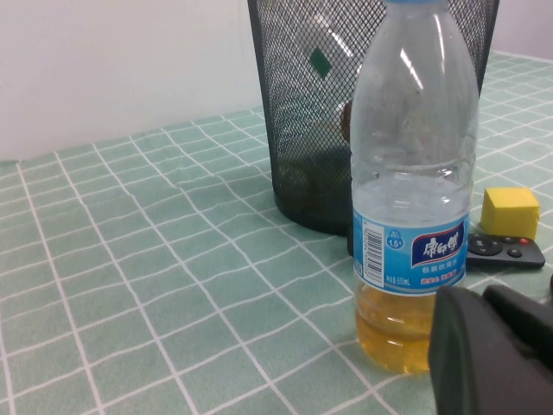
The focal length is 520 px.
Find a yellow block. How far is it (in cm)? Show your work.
Location: (510, 207)
Edges: (508, 235), (513, 188)
Size in pixels = √((513 - 508)² + (235 - 188)²) = 47 px
Actual size ≈ 4.0 cm
Depth = focal length × actual size / size in pixels = 520 × 4.0 / 47 = 44.3 cm
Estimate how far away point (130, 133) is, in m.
0.74
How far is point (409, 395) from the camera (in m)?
0.30
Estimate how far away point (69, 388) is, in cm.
33.3
